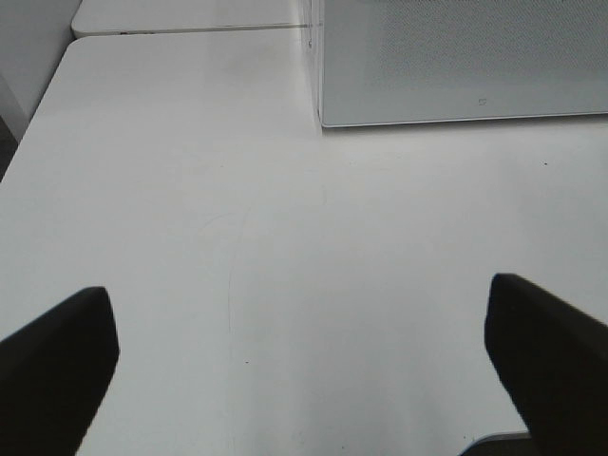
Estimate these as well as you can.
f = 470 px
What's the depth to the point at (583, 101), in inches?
20.2 in or so.
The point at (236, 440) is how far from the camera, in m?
It's roughly 0.330 m from the lens.
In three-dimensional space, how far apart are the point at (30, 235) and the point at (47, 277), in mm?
Around 58 mm, point to point.
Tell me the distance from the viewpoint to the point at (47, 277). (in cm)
Looks like 42.1 cm.
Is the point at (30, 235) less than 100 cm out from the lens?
Yes.
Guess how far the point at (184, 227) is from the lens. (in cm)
Around 45.4 cm.
